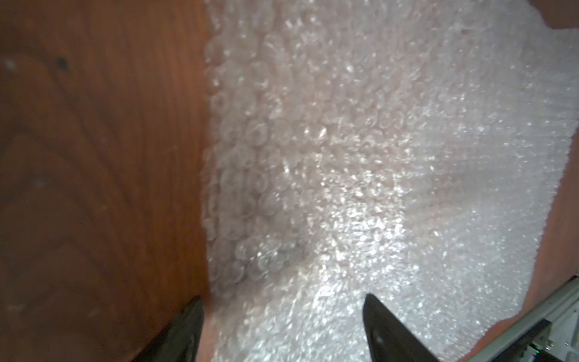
For the TCP to aim directly at the bubble wrap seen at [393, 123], the required in-plane correction is 6 cm right and 7 cm up.
In the gripper's forward direction, the gap from the tips to the bubble wrap measures 5 cm.
